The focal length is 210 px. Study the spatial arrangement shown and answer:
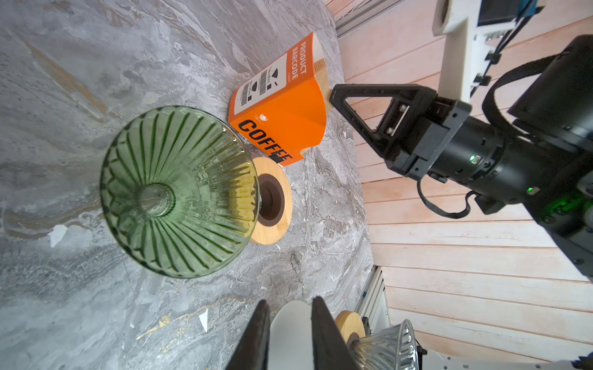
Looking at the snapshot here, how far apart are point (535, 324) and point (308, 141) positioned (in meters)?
0.767

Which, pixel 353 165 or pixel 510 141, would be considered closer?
pixel 510 141

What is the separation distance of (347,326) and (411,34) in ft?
2.208

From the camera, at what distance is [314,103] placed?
0.207 metres

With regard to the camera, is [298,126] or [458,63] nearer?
[458,63]

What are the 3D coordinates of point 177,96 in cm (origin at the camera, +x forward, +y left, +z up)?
(20.2, 11.0, 8.6)

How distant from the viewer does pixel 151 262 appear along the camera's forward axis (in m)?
0.104

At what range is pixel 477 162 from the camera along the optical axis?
187 millimetres

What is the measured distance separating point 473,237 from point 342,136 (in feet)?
1.459

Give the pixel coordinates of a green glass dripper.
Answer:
(173, 191)

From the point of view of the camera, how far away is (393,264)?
27.58 inches

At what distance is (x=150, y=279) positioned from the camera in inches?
6.67

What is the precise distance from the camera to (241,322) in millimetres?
236

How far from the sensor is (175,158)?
0.152 meters

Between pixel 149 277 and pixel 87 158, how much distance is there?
0.311 feet

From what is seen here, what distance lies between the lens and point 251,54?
29.3 cm

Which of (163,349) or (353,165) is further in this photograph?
(353,165)

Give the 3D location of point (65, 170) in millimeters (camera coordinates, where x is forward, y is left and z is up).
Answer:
(137, 148, 12)
